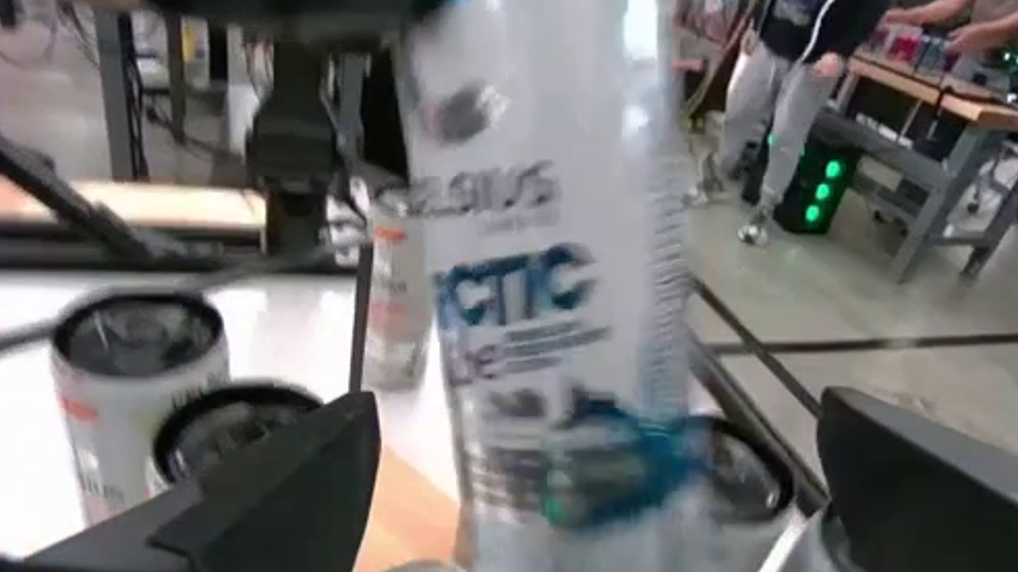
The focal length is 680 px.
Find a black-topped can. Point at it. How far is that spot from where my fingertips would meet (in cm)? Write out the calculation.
Where the fingertips would meet: at (602, 427), depth ≈ 10.9 cm
Black-topped can: at (241, 411), depth ≈ 21.7 cm
Ahead = object depth - fingertip depth = 21.7 - 10.9 = 10.8 cm
Right of the fingertips ≈ -10.6 cm
Down from the fingertips ≈ 1.4 cm
Straight-line distance = sqrt(ahead^2 + right^2 + down^2) = sqrt(10.8^2 + (-10.6)^2 + 1.4^2) = 15.2 cm
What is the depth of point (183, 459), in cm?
19.9
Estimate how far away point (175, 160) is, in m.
2.231
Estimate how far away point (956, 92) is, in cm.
287.1
